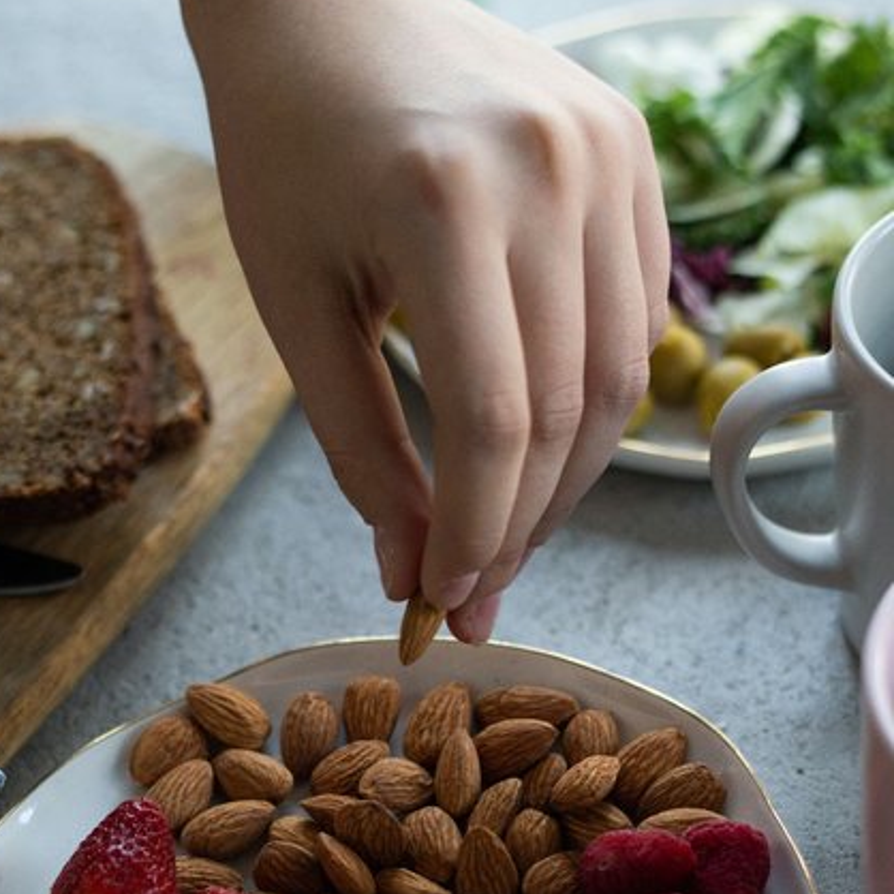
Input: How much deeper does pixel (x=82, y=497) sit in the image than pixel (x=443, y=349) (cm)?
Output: 16.8
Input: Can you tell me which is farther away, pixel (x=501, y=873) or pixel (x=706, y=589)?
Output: pixel (x=706, y=589)
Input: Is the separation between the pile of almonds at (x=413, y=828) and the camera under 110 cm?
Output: yes
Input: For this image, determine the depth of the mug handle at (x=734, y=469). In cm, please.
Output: 68.8
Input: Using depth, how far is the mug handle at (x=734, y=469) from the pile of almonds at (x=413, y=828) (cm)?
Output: 12.0
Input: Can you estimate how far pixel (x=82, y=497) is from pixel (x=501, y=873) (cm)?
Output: 18.5
